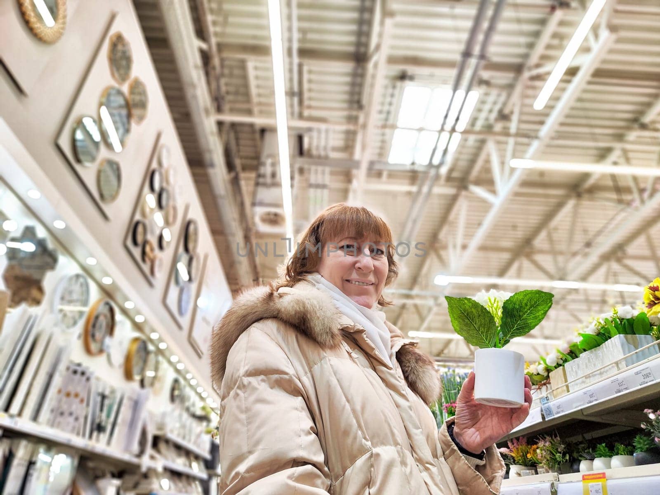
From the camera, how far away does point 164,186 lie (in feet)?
17.3

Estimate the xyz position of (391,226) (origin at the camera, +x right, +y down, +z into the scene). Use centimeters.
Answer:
(144, -50, 1160)

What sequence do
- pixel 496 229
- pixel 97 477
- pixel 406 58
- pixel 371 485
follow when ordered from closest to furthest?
1. pixel 371 485
2. pixel 97 477
3. pixel 406 58
4. pixel 496 229

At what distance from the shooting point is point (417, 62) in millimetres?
7137

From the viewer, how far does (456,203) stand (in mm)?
10211

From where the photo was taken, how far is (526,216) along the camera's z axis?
10.8 meters

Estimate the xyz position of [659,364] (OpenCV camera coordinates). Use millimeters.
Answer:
(731, 259, 1101)

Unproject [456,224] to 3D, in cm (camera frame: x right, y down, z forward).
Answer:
(285, -53, 1120)

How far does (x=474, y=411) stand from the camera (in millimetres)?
1328

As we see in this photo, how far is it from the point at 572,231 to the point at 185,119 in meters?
7.86

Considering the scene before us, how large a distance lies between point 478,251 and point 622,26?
20.7ft

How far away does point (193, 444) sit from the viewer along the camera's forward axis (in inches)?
280

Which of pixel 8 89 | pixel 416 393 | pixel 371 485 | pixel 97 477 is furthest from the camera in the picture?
pixel 97 477

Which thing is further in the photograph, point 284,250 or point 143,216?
point 284,250

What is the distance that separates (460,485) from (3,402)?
2.63 metres

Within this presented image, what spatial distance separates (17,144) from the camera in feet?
8.00

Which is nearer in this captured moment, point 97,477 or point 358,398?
point 358,398

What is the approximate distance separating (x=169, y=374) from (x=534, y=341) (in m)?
4.82

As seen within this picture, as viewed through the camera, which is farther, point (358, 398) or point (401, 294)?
point (401, 294)

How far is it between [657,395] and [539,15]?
6.55 m

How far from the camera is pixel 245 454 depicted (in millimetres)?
1009

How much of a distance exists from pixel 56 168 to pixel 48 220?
1.12 ft

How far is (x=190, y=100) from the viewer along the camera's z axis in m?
7.00
